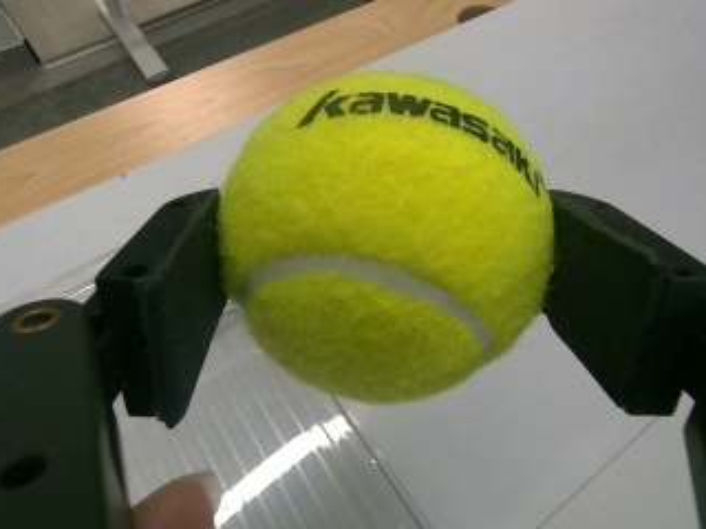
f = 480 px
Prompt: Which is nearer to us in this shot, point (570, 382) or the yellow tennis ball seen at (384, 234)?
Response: Pretty sure it's the yellow tennis ball seen at (384, 234).

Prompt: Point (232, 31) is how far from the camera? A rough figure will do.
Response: Point (232, 31) sits about 162 centimeters away.

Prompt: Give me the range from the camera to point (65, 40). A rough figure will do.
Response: The camera is 155 centimeters from point (65, 40).

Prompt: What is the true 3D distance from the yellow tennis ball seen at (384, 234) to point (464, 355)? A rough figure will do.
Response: Close to 3 centimeters.

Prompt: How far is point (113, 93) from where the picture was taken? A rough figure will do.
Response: Somewhere near 142 centimeters.

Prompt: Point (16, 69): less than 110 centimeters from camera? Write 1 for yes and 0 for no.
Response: 0

